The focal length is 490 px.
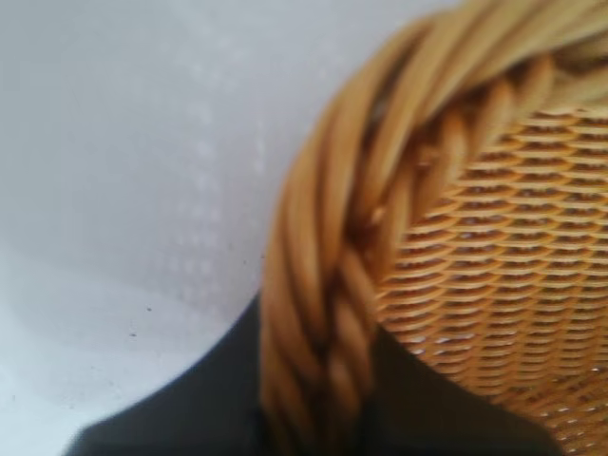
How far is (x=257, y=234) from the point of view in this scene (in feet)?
0.588

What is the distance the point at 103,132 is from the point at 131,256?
0.146ft

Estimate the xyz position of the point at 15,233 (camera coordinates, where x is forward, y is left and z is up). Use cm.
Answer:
(15.7, 9.3, -0.6)

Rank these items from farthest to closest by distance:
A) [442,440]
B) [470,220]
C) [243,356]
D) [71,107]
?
1. [470,220]
2. [71,107]
3. [243,356]
4. [442,440]

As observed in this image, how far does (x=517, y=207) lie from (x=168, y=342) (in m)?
0.139

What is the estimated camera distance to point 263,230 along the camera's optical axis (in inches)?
7.06

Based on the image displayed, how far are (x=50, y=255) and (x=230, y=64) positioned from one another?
8.6 cm

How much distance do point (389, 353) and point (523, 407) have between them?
0.515 feet

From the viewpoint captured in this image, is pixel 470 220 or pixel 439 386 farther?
pixel 470 220

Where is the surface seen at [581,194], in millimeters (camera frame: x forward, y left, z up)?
(177, -97, 7)

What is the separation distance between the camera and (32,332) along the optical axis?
17.3cm

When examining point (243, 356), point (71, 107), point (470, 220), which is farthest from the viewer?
point (470, 220)

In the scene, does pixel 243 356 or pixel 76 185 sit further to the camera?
pixel 76 185

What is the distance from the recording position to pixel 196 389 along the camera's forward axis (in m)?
0.072

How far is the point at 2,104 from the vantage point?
0.140 meters

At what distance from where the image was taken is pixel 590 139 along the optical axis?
0.543 feet

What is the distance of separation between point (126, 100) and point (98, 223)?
43 mm

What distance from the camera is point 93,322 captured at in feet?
0.583

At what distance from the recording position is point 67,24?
13.5 cm

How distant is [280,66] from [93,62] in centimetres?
5.4

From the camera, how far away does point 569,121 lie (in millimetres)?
161

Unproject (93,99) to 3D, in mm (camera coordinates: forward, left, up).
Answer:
(145, 64, 34)
